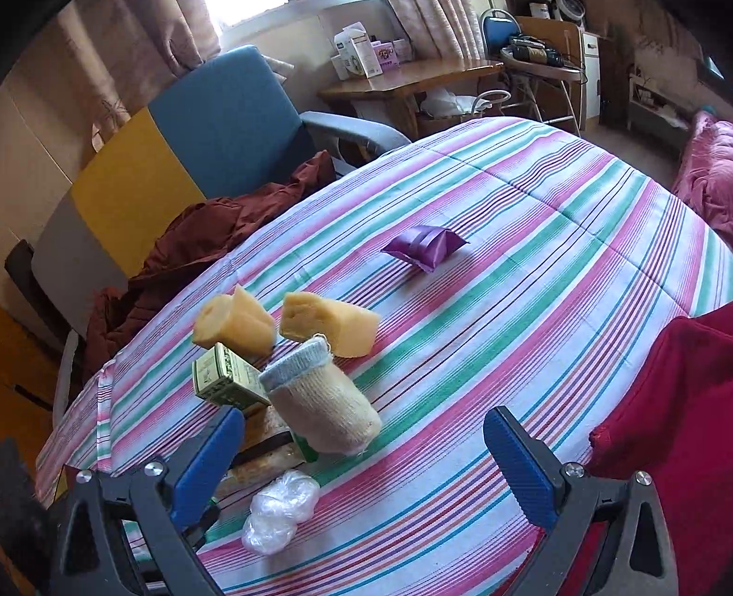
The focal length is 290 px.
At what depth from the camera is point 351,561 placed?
12.9cm

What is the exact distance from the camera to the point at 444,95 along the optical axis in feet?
2.435

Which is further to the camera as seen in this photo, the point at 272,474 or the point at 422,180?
the point at 422,180

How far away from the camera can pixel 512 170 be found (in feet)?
1.031

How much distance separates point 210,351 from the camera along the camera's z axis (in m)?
0.181

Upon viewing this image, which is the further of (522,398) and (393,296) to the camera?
(393,296)

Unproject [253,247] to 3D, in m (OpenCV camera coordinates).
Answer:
(-0.153, -0.071, 0.370)

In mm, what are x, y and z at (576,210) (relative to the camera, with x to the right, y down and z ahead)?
(230, -103, 247)

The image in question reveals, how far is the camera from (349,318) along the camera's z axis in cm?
18.7

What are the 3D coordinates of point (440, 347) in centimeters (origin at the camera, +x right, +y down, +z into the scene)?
(5.6, 3.6, 20.9)

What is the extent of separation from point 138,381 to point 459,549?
421 mm

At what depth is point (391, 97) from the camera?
64.4 cm

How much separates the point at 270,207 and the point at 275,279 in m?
0.221

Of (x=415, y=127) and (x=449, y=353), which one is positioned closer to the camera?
(x=449, y=353)

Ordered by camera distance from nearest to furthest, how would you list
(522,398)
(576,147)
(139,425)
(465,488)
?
1. (465,488)
2. (522,398)
3. (139,425)
4. (576,147)

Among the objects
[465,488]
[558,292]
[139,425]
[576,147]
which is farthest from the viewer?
[576,147]

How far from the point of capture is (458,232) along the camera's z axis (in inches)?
10.81

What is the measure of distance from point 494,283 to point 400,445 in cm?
15.0

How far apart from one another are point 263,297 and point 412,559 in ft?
0.929

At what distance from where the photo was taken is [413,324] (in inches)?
9.01

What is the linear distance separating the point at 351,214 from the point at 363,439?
26.5 cm

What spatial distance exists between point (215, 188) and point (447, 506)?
917mm

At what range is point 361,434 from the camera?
0.158 metres
